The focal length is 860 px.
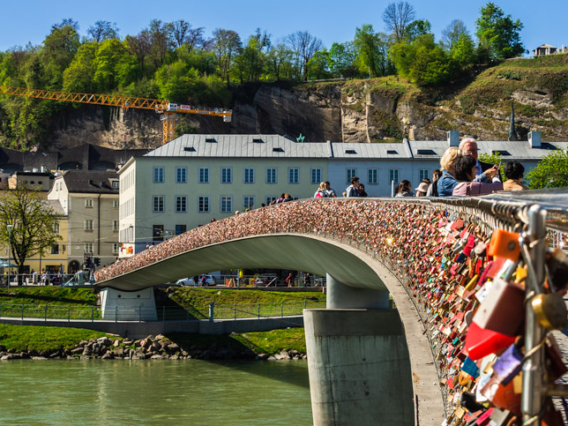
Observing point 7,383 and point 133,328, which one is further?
point 133,328

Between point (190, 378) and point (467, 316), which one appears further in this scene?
point (190, 378)

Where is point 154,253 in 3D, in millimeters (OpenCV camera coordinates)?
(-5674, 1782, 37969)

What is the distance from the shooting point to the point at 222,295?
4970 cm

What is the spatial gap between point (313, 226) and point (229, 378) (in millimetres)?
13120

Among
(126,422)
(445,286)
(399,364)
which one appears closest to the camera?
(445,286)

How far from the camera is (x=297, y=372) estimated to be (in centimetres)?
3557

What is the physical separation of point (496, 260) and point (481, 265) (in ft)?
4.09

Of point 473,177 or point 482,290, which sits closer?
point 482,290

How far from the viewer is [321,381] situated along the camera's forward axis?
18.9 meters

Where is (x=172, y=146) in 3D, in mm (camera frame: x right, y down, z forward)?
(-8733, -5178, 67693)

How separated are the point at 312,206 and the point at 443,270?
17.5 m

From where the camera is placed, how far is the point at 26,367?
3696 centimetres

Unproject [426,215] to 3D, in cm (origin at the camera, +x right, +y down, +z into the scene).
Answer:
(141, 3, 852)

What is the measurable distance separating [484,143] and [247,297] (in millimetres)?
28726

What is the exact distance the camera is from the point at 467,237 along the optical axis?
4201 millimetres

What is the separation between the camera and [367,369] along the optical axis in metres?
18.6

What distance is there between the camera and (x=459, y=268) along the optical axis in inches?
169

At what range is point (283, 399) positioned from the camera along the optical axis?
2820 cm

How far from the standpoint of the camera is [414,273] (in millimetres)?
9146

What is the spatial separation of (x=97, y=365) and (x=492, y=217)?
37.0 m

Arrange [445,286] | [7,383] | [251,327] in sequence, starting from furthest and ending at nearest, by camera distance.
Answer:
1. [251,327]
2. [7,383]
3. [445,286]

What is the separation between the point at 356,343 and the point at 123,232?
2188 inches
